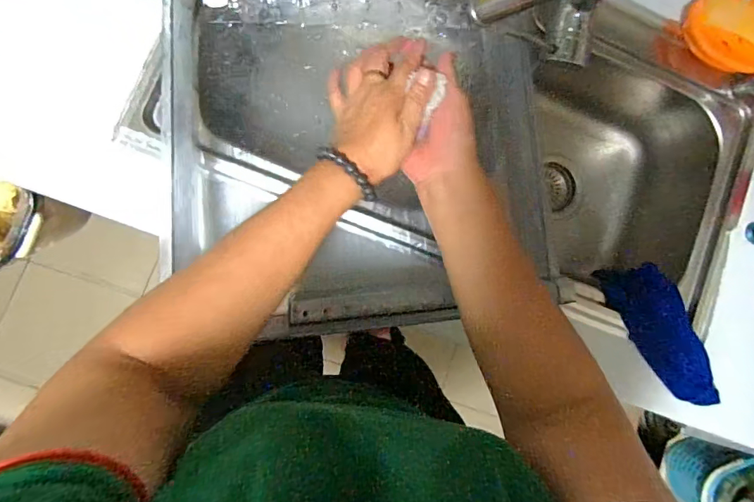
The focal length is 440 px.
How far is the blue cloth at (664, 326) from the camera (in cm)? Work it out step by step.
Endpoints: (621, 270), (716, 405)
True size ≈ 22.1 cm
Size in the image = √((716 − 621)² + (405 − 270)²) = 165 px
Distance from the camera = focal length × true size ÷ size in the image = 440 × 22.1 ÷ 165 = 58.9 cm
